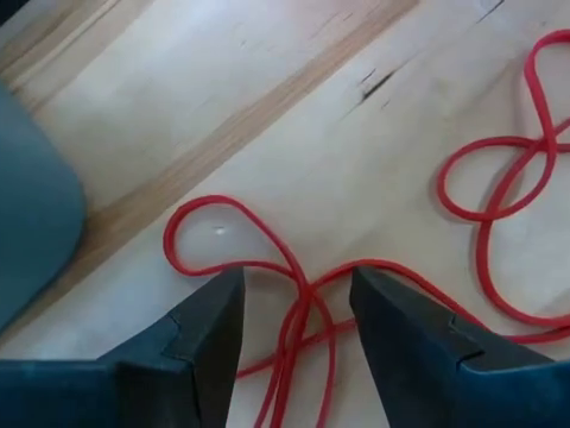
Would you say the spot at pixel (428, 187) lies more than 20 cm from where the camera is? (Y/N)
N

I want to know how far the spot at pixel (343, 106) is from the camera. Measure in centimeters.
11.4 cm

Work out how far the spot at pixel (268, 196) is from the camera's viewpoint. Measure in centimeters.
11.4 cm

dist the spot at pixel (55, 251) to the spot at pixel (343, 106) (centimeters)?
9.3 cm

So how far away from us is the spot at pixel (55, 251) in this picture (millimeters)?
107 mm

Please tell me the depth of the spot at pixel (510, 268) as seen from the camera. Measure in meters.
0.105 m

